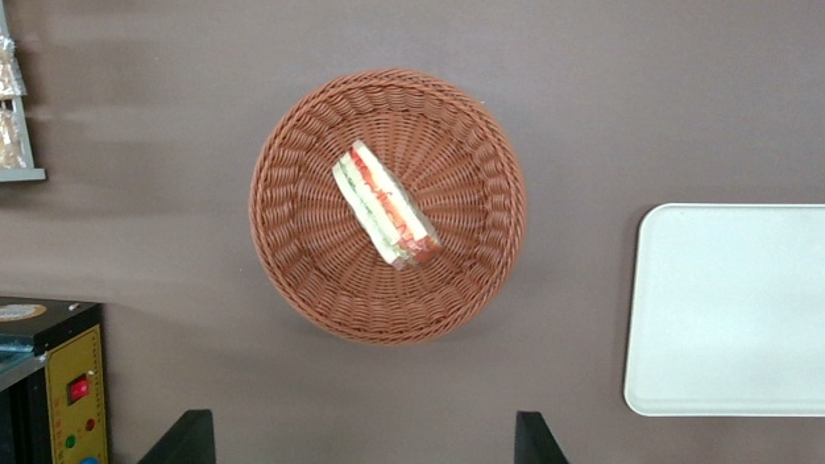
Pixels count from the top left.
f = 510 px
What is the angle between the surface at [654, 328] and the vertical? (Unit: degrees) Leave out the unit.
90

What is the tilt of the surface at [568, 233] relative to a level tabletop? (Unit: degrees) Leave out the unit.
0

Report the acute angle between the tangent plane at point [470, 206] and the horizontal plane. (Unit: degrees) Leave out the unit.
3

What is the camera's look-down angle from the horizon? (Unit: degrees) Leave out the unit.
82

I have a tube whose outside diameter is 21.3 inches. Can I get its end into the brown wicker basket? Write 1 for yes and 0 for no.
0

